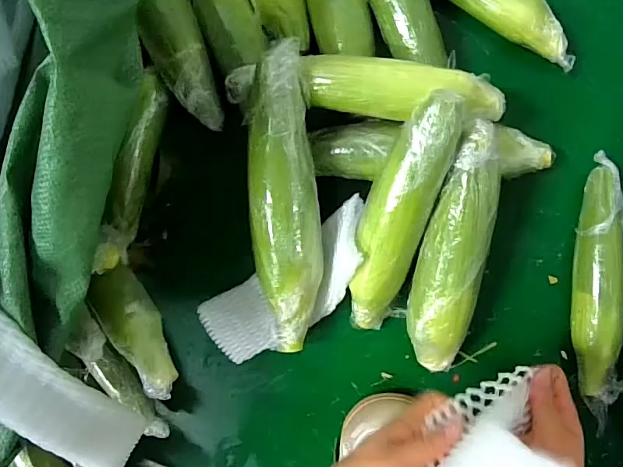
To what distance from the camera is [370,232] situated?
0.39 metres

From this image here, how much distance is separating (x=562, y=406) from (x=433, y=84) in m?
0.27

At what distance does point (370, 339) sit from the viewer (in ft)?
1.54

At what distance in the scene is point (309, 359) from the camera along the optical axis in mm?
483

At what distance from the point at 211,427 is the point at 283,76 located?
379 millimetres

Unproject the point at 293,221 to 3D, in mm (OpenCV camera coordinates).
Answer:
(-15, -10, 397)

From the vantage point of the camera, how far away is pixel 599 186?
38.1 cm

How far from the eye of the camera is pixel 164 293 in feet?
1.69

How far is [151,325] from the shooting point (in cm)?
42.6

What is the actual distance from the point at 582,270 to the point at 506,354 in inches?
4.58

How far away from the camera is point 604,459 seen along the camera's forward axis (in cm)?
42.1

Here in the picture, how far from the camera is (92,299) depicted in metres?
0.42

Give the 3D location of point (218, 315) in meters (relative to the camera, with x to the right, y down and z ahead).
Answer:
(-0.096, 0.080, 0.480)

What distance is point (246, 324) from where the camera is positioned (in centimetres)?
47.3

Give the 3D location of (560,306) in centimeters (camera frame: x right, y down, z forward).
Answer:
(24.6, 6.7, 43.0)

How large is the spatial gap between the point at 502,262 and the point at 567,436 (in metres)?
0.19
